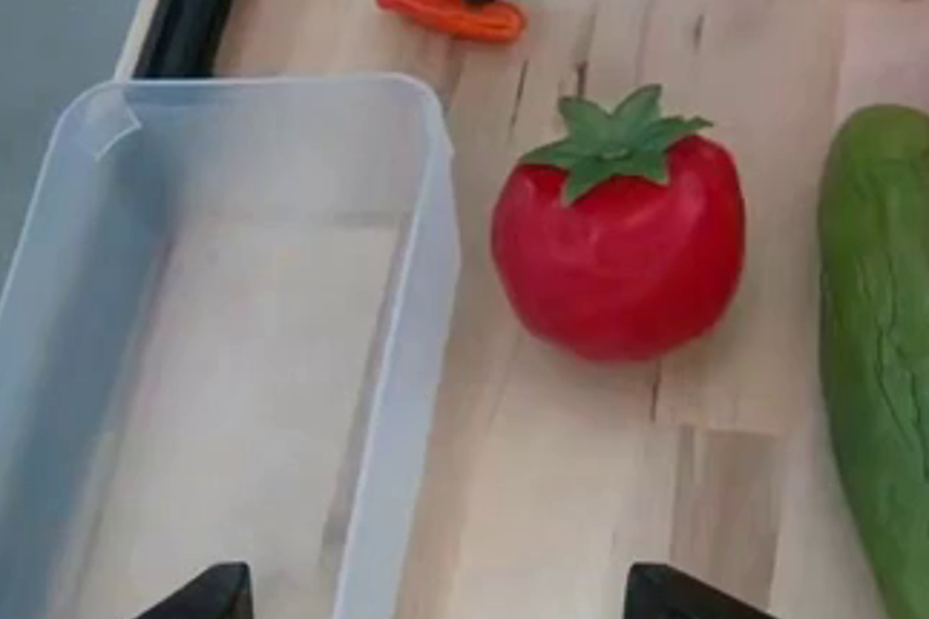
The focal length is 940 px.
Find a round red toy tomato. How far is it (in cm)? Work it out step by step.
Pixel: (616, 214)
Endpoints: (493, 223), (743, 223)
Apparent size = 743 − 493 = 250 px
Actual size ≈ 6.4 cm
Distance = focal length × actual size / apparent size = 940 × 6.4 / 250 = 24.1 cm
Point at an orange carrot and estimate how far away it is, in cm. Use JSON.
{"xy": [438, 10], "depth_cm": 33.5}
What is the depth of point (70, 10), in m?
1.660
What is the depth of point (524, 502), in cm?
28.1
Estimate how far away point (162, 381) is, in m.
0.331
